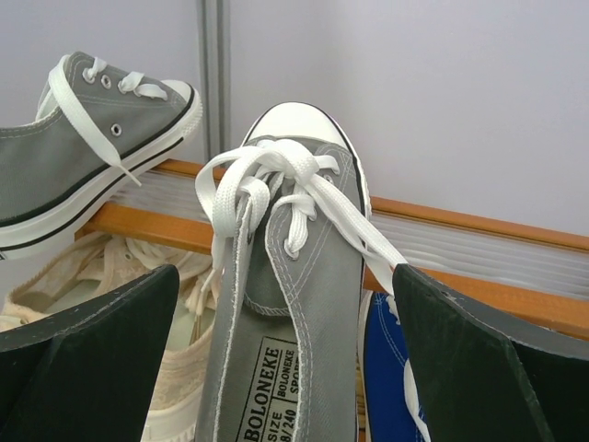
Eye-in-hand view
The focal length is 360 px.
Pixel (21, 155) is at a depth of 182 millimetres.
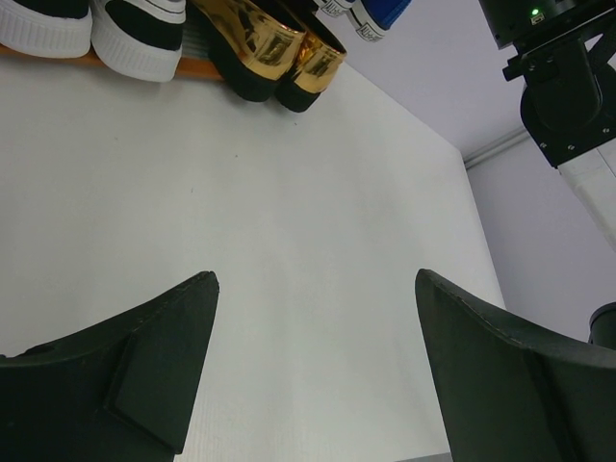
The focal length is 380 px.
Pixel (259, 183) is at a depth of 468 millimetres.
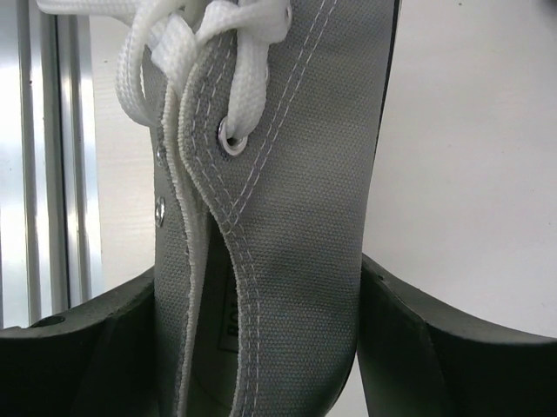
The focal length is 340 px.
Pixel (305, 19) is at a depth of 90 millimetres.
